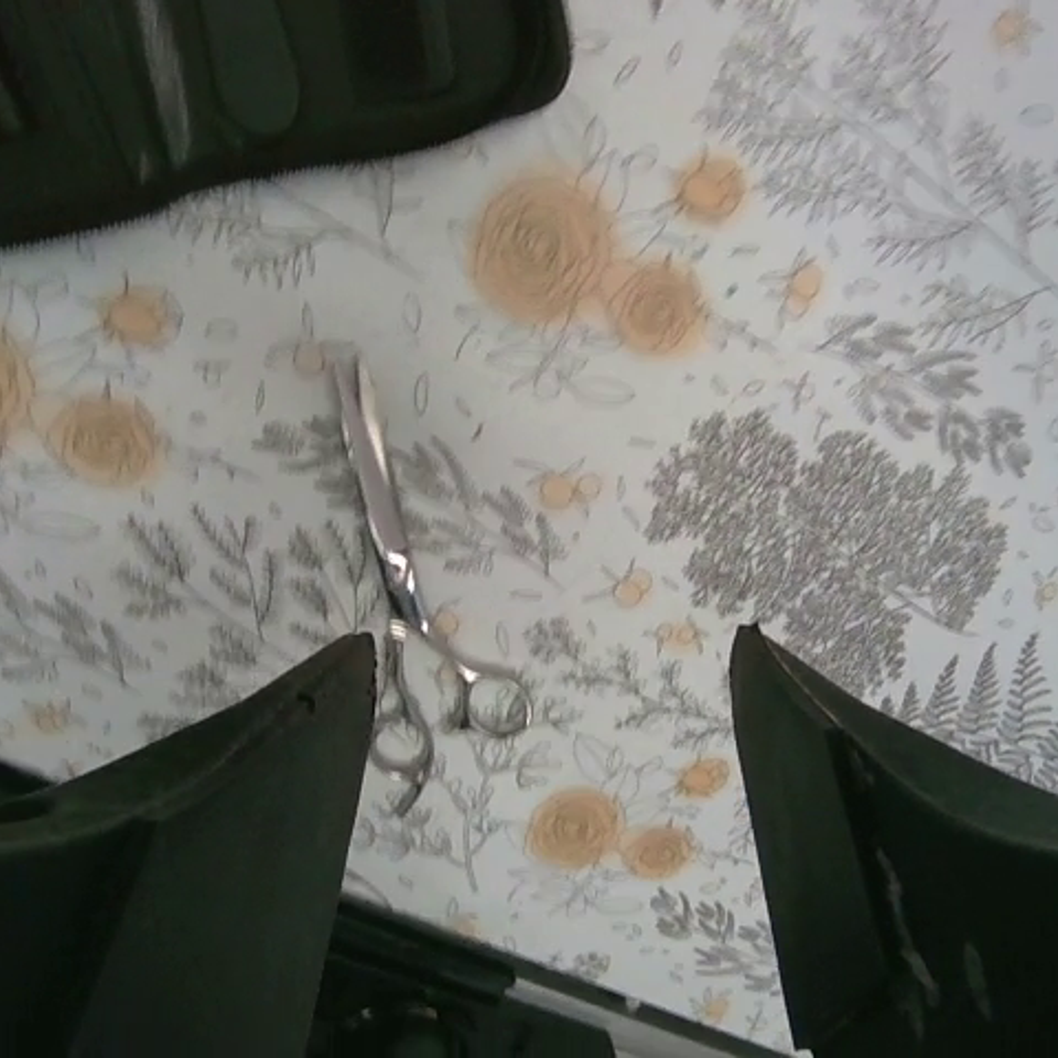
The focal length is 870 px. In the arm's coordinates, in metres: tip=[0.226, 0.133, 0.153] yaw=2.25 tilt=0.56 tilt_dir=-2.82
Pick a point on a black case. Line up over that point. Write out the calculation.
Black case: at (14, 120)
Going straight down, the gripper lands at: (465, 449)
Offset right in the picture ≈ -0.111 m
Offset up in the picture ≈ 0.093 m
Picture right, in the arm's axes = (cos(yaw), sin(yaw)) = (cos(2.25), sin(2.25)) = (-0.628, 0.778)
Picture up, in the arm's axes = (-sin(yaw), cos(yaw)) = (-0.778, -0.628)
Move = offset right × picture right + offset up × picture up = -0.111 × (-0.628, 0.778) + 0.093 × (-0.778, -0.628) = (-0.003, -0.145) m
New position = tip + move = (0.226, 0.133) + (-0.003, -0.145) = (0.223, -0.012) m
Length of the move = √((-0.003)² + (-0.145)²) = 0.145 m
Lined up before moving (within 0.02 m)? 0.145 ≥ 0.02, so no
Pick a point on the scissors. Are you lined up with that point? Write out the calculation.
Scissors: at (400, 717)
Going straight down, the gripper lands at: (465, 449)
Offset right in the picture ≈ -0.027 m
Offset up in the picture ≈ -0.097 m
Picture right, in the arm's axes = (cos(yaw), sin(yaw)) = (cos(2.25), sin(2.25)) = (-0.628, 0.778)
Picture up, in the arm's axes = (-sin(yaw), cos(yaw)) = (-0.778, -0.628)
Move = offset right × picture right + offset up × picture up = -0.027 × (-0.628, 0.778) + (-0.097) × (-0.778, -0.628) = (0.092, 0.040) m
New position = tip + move = (0.226, 0.133) + (0.092, 0.040) = (0.318, 0.173) m
Length of the move = √(0.092² + 0.040²) = 0.100 m
Lined up (within 0.02 m)? 0.100 ≥ 0.02, so no
